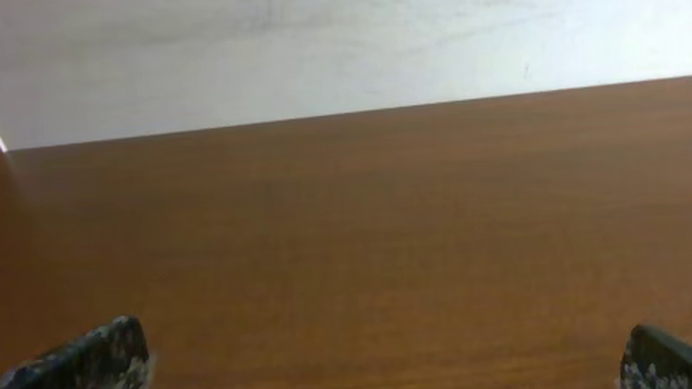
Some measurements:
> Please identify which of pixel x=273, y=308 and pixel x=381, y=92 is nearest the camera.
The closer one is pixel x=273, y=308.
> i need the depth for pixel x=148, y=252
Answer in inches. No need to be exact.
The depth is 18 in.
> Find the real distance, not the image one, between pixel x=156, y=0 and pixel x=265, y=45. Answer in inches. No need to be exact.
I'd say 5 in.
> Who's closer to the camera, pixel x=214, y=368 or pixel x=156, y=0?
Going with pixel x=214, y=368.
> Tell me the distance from the camera to pixel x=418, y=339. Answer in inches. No need to be exact.
Around 12 in.
